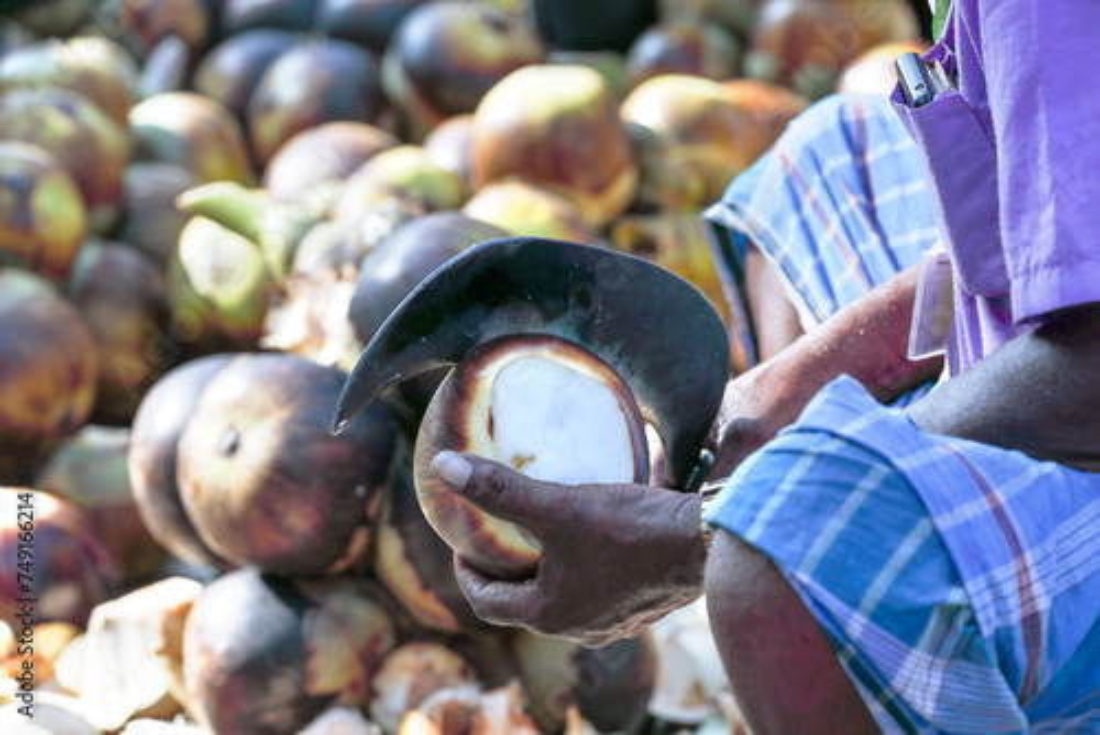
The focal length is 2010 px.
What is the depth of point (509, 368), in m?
0.82
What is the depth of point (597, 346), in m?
0.85
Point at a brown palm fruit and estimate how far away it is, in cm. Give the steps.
Position in the image: (282, 467)
Edge pixels: (234, 359), (331, 573)
Size in the image = sqrt((331 - 234)^2 + (573 - 359)^2) = 235 px
Physical size: about 13.0 cm
Distance from the camera = focal length * physical size / size in the image = 2010 * 13.0 / 235 = 111.2 cm
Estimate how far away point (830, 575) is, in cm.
66.4
